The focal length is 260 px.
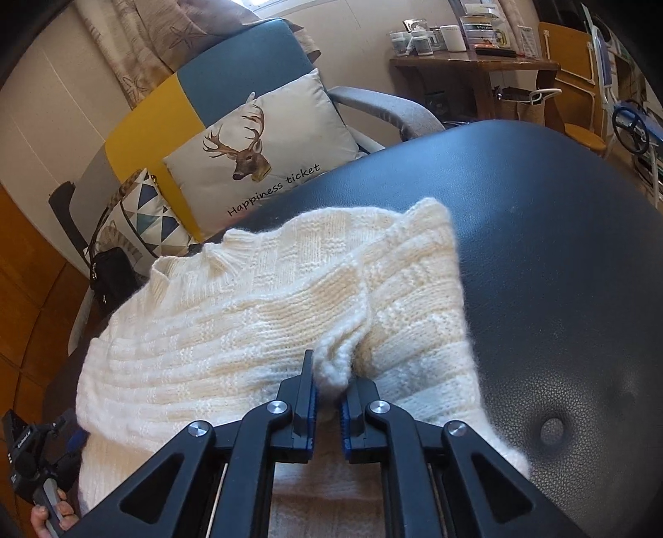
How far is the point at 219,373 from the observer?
0.15 metres

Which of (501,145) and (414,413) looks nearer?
(414,413)

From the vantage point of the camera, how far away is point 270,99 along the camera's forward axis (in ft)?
1.69

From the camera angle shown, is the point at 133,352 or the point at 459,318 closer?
the point at 459,318

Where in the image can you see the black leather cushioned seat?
(560, 248)

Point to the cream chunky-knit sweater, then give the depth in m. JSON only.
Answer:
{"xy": [257, 315], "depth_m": 0.162}

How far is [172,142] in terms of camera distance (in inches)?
22.77

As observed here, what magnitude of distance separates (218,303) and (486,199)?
8.81 inches

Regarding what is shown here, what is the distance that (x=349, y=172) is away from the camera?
0.25 metres

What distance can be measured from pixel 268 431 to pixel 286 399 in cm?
1.8

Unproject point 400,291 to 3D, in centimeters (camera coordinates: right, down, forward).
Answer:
(3.6, 0.1, 12.0)

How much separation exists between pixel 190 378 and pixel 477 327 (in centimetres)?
18.3

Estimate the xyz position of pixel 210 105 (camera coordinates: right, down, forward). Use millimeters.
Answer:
(-338, -538, 547)

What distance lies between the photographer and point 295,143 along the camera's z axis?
0.55 m

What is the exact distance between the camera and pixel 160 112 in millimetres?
528

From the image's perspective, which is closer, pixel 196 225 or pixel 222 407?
pixel 222 407

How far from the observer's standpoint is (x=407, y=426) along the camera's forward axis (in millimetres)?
68

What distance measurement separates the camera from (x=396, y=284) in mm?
123

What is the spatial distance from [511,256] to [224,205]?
0.66 m
